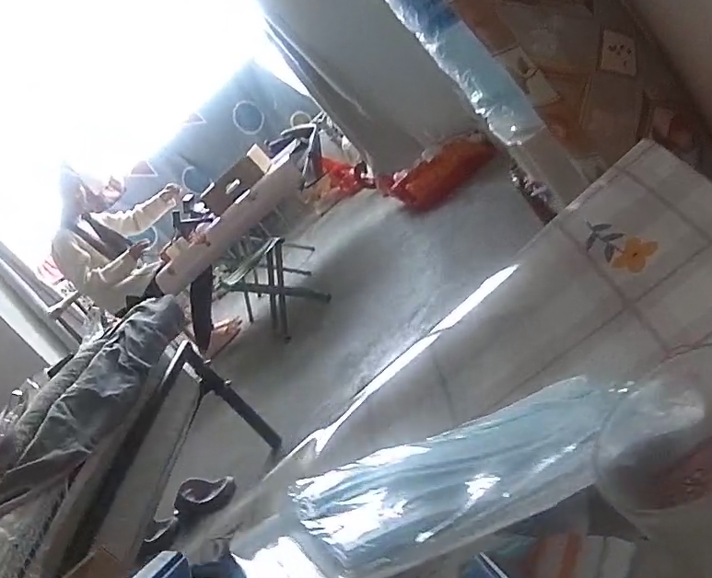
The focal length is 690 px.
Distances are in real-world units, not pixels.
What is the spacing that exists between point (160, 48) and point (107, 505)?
119.01 inches

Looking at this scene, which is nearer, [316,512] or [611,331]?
[316,512]

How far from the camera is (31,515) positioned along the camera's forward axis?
36.97 inches

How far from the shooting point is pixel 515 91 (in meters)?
1.097

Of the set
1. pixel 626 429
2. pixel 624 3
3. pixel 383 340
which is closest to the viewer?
pixel 626 429

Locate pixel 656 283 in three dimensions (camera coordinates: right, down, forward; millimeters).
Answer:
(193, -9, 417)

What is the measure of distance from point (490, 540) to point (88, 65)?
387.1cm

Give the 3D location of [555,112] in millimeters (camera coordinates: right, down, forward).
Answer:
(280, -256, 931)

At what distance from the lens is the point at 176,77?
148.01 inches

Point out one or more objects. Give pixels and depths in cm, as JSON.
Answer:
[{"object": "mask bag", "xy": [428, 482], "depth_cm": 29.3}]

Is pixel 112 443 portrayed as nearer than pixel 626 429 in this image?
No

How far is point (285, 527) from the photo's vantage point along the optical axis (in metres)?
0.287

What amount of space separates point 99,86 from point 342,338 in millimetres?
2411

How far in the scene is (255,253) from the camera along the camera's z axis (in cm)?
274.2

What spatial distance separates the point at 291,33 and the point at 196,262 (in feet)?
3.284

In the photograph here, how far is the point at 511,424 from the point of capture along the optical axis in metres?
0.338

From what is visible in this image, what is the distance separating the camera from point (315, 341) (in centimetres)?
225.4

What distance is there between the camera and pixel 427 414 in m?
0.500
